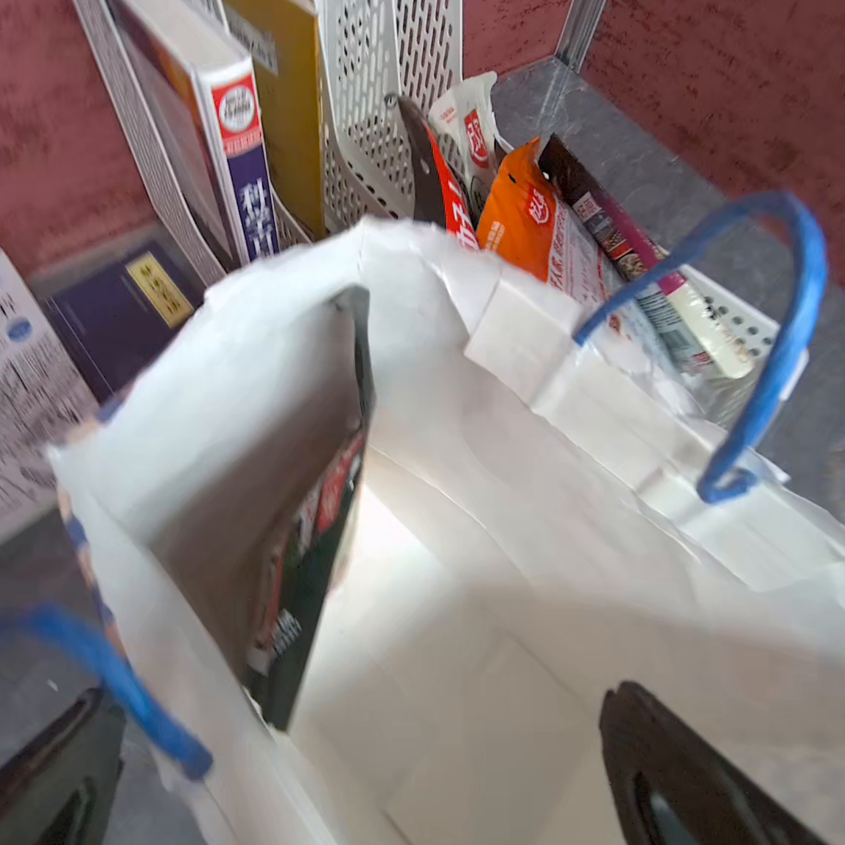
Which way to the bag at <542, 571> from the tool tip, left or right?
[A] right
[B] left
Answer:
[A] right
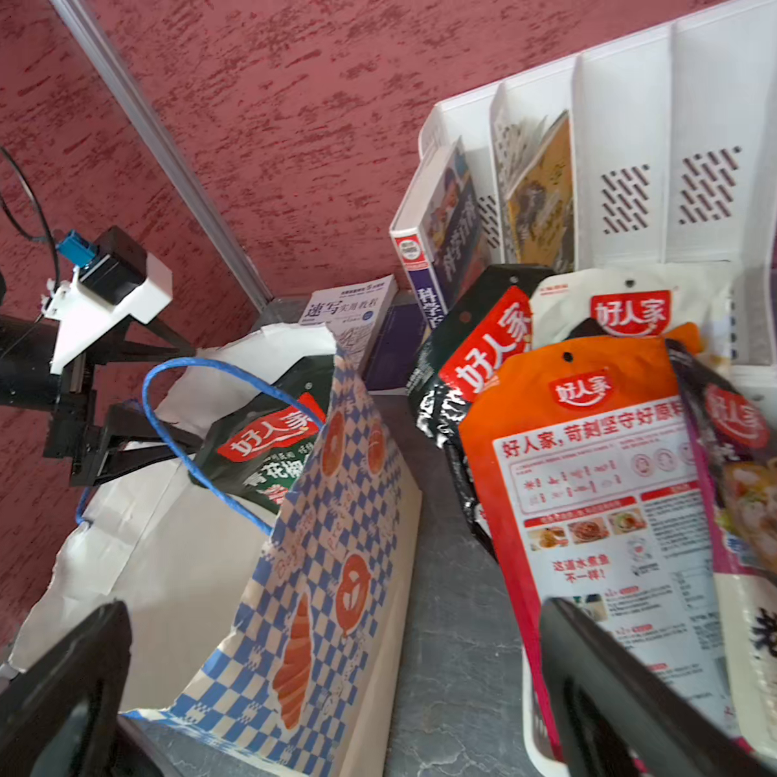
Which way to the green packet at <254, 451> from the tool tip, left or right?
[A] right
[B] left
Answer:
[B] left
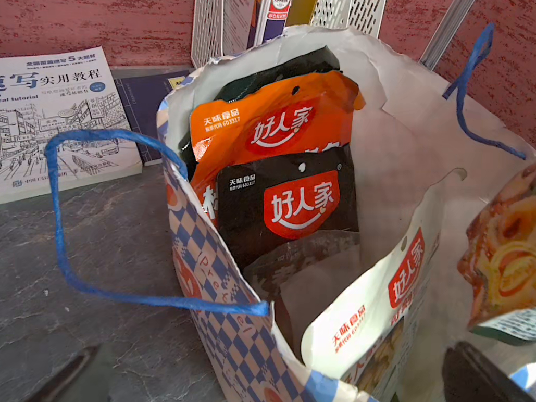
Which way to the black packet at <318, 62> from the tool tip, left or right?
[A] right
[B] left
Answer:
[A] right
